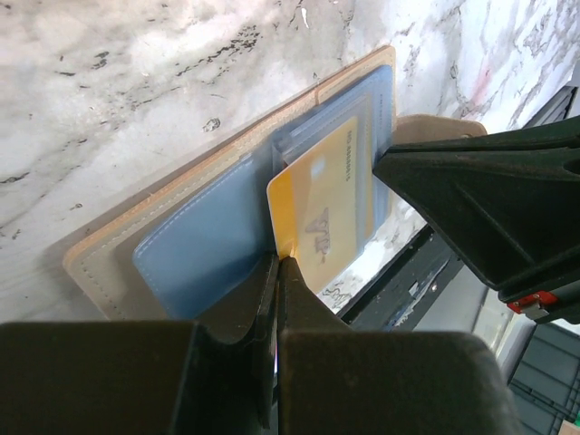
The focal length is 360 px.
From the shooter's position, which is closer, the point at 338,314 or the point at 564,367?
the point at 338,314

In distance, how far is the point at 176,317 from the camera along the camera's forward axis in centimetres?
12.1

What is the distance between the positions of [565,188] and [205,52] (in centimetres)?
13.6

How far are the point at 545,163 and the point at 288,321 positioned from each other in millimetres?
117

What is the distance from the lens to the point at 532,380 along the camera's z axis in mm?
2244

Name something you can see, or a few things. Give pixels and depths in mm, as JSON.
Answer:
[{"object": "yellow card", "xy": [331, 207], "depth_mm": 161}, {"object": "holder", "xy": [194, 249], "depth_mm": 118}, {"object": "worktop", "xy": [136, 82], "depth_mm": 89}]

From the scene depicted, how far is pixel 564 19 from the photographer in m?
0.389

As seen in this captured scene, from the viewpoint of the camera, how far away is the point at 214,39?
0.330 feet

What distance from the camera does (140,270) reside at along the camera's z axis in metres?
0.106

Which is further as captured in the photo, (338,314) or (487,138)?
(338,314)

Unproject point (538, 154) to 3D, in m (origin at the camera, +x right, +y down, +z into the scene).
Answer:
(0.095, -0.026, 0.136)

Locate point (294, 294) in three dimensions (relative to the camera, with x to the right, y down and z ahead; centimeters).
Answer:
(0.0, 2.0, 10.0)

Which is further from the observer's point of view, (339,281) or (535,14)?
(535,14)

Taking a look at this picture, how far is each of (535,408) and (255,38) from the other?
9.195ft

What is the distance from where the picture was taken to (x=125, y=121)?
91 mm

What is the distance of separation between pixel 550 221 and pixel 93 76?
0.543 feet

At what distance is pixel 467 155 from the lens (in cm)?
15.2

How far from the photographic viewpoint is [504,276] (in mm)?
161
